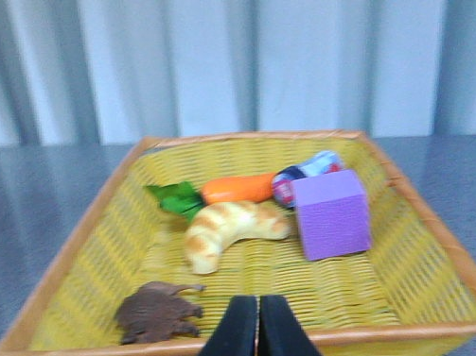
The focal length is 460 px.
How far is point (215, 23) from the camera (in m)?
0.664
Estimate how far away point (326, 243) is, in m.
0.428
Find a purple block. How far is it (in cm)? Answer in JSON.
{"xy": [332, 210], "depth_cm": 41.2}
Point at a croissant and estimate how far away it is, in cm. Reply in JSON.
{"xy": [225, 222], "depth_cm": 44.6}
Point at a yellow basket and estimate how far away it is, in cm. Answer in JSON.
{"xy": [383, 311], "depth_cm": 36.6}
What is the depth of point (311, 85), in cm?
70.6
